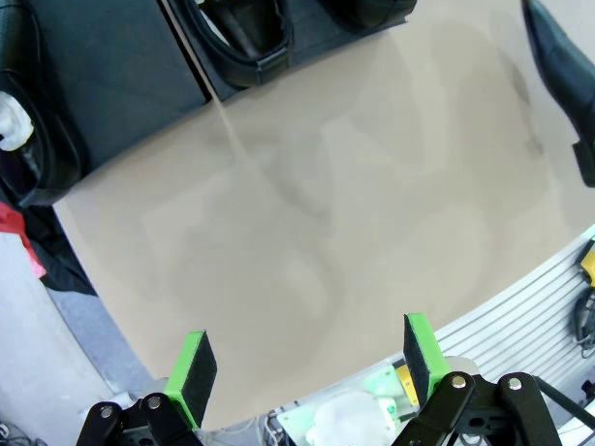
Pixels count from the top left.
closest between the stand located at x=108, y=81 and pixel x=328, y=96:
the stand located at x=108, y=81
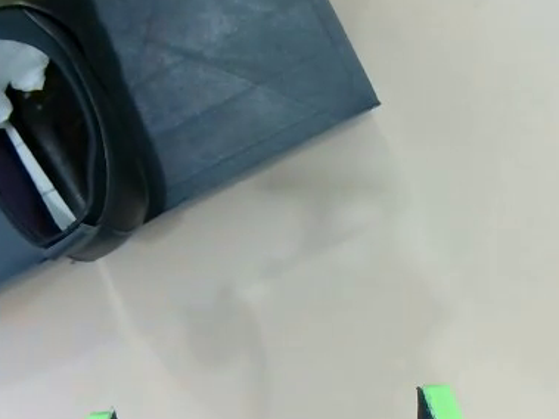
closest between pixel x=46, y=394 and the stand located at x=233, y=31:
the stand located at x=233, y=31
